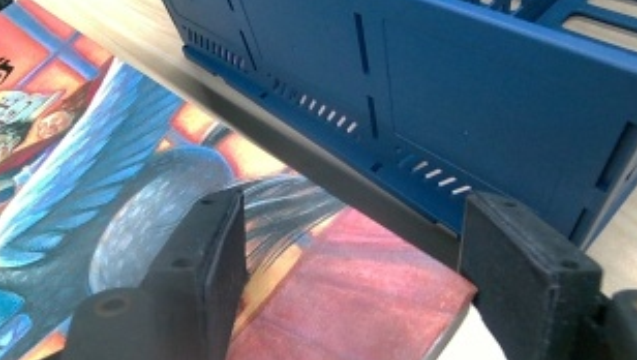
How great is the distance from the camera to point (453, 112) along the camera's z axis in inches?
5.64

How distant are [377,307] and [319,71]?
0.381 feet

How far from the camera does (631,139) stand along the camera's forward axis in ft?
0.348

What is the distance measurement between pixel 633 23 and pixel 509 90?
162 mm

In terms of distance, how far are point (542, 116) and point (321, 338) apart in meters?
0.080

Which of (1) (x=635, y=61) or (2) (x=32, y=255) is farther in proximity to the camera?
(2) (x=32, y=255)

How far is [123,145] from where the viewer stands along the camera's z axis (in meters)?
0.144

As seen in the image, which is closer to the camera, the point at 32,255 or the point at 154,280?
the point at 154,280

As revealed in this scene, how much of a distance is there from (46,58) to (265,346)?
0.525ft

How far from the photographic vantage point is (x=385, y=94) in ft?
0.537

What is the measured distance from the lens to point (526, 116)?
0.403 ft

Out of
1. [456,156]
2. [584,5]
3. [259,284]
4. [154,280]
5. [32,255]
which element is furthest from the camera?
[584,5]

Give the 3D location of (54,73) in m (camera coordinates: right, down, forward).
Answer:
(-0.103, -0.041, 0.175)

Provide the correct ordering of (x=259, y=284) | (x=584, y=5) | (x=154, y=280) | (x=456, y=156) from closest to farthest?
(x=154, y=280), (x=259, y=284), (x=456, y=156), (x=584, y=5)

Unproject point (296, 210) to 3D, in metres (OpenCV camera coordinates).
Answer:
(-0.005, 0.007, 0.107)

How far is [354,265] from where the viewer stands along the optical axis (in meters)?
0.105

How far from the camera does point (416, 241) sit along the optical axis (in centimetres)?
18.5

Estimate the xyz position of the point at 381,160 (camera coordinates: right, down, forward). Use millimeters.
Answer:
(28, -9, 200)

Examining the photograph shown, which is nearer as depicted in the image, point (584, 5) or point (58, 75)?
point (58, 75)

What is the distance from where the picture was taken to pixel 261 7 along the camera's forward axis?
186mm

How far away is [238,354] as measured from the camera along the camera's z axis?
0.082 metres

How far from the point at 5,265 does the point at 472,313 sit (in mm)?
153

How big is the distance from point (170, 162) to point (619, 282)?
159 millimetres
